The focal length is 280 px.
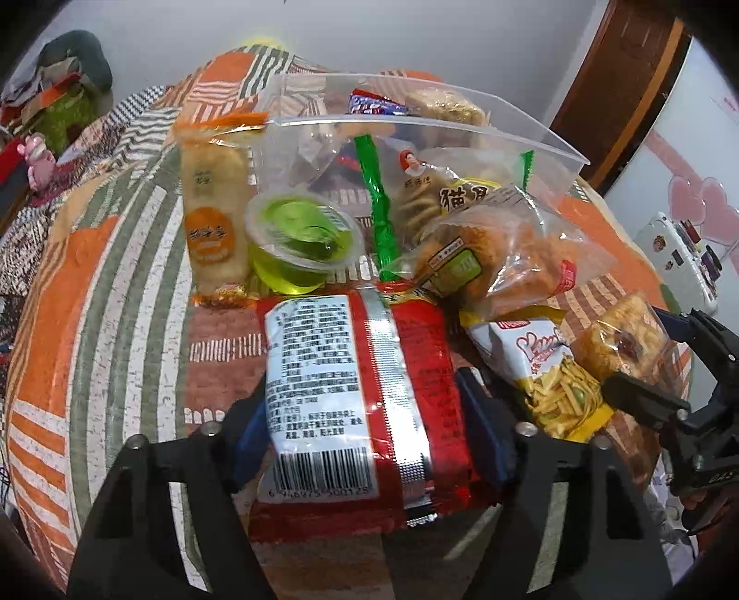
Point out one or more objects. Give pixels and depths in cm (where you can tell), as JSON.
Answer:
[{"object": "yellow cracker packet", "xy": [214, 221]}, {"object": "green jelly cup", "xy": [300, 240], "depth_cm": 11.1}, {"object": "red snack packet", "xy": [364, 393], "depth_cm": 8.5}]

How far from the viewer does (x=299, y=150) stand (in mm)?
130

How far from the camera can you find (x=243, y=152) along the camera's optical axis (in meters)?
0.10

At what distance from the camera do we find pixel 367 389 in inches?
3.36

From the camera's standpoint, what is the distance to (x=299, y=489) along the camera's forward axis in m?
0.07

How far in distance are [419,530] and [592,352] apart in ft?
0.39

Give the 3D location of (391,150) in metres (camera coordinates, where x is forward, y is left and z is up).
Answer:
(0.138, -0.011, 0.079)

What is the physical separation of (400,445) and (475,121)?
178 millimetres

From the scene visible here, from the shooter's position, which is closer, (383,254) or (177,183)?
(383,254)

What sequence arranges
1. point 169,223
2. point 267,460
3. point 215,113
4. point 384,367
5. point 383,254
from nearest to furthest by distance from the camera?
point 267,460 < point 384,367 < point 383,254 < point 169,223 < point 215,113

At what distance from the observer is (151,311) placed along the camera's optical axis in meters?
0.13

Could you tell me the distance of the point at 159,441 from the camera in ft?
0.31

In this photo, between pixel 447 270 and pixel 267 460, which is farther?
pixel 447 270

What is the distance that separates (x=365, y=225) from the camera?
17.4 centimetres

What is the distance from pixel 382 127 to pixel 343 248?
0.07 meters

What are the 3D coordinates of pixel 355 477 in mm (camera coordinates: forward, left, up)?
(69, 4, -51)

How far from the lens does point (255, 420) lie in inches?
3.00

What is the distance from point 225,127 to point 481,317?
0.435ft
